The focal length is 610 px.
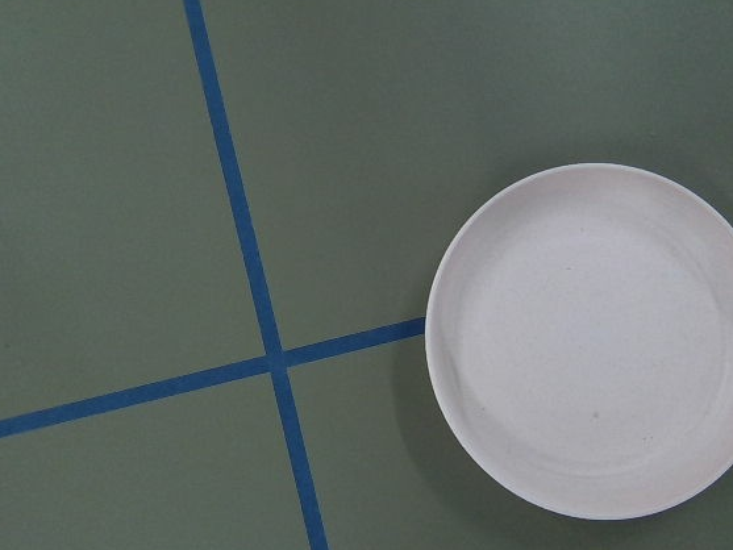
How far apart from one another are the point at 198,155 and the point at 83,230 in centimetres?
8.2

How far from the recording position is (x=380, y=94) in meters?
0.38

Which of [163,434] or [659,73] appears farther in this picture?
[659,73]

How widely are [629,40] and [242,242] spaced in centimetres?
27.5

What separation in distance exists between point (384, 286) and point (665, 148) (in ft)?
0.64

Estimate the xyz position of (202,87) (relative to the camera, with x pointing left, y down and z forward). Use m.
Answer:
(0.101, -0.116, 0.379)

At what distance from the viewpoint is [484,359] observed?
14.18 inches

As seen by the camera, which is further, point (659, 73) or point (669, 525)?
point (659, 73)

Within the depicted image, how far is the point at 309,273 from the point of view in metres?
0.37

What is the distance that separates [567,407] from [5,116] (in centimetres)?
38.1

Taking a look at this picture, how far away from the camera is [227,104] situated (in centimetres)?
37.9

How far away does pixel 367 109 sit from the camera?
15.02 inches

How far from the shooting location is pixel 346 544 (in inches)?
13.92

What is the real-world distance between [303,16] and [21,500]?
337 millimetres

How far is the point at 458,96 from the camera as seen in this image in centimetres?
38.5

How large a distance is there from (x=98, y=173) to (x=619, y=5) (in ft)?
1.12

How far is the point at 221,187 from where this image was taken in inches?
14.69

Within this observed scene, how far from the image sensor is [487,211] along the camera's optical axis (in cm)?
35.4

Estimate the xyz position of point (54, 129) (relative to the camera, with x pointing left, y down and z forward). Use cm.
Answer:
(19.0, -8.9, 37.3)

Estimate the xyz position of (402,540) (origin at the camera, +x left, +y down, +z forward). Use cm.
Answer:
(-2.1, 15.6, 35.5)
